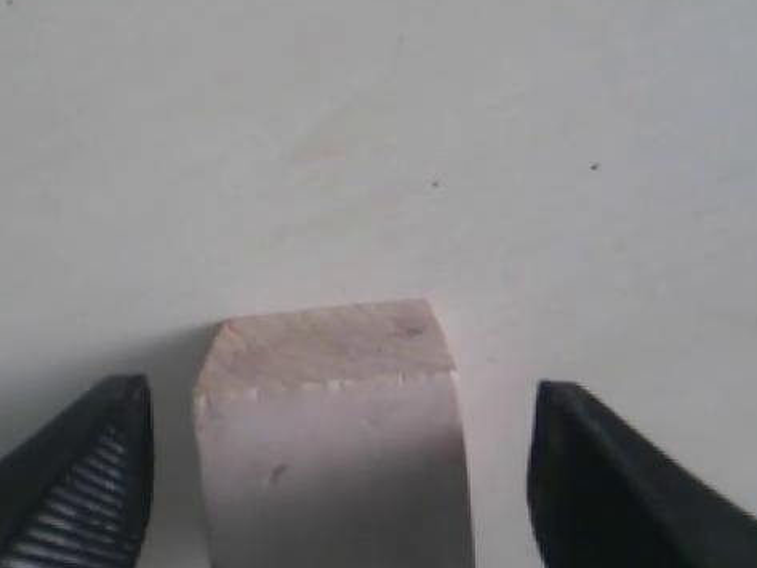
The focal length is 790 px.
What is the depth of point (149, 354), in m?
0.149
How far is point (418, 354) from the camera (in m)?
0.120
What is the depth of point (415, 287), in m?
0.148
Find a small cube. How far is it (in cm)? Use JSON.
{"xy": [330, 429], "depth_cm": 11.2}
